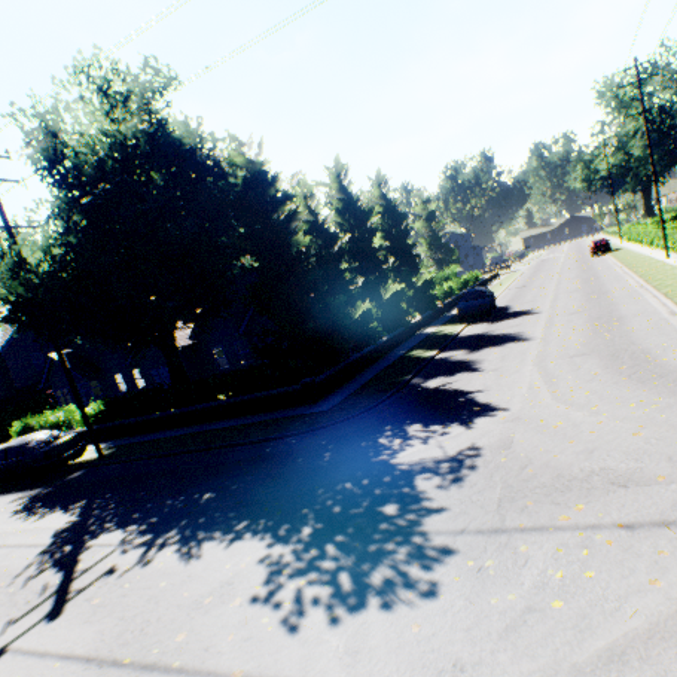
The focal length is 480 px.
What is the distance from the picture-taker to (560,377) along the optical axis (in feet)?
39.7

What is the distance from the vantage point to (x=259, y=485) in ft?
35.6

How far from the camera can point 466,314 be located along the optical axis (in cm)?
2736

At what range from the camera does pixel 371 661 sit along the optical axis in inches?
183

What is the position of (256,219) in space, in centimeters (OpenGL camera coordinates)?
(-318, 466, -1968)

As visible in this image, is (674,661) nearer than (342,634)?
Yes

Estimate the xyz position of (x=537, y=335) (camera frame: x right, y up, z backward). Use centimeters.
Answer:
(787, 8, -1821)

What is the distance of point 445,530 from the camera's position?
6631 mm

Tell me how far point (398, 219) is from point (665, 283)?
56.8 feet

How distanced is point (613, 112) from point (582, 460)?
84.5 meters

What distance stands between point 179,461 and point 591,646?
13626mm

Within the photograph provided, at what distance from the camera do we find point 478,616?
4784mm

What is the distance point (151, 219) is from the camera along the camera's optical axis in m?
17.2

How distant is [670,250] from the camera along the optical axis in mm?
31737

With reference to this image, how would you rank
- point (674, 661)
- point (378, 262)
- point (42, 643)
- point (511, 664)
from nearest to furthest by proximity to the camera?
point (674, 661), point (511, 664), point (42, 643), point (378, 262)

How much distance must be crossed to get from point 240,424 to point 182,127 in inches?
519

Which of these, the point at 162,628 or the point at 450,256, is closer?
the point at 162,628

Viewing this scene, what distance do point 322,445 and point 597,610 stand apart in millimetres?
8610

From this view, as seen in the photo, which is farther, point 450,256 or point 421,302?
point 450,256

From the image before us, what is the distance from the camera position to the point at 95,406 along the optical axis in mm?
23966

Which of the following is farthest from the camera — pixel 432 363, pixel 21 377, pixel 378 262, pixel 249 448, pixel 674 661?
pixel 21 377

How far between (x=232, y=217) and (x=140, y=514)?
52.3 ft

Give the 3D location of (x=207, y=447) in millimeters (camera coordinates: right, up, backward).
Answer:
(-4237, -3613, -15757)
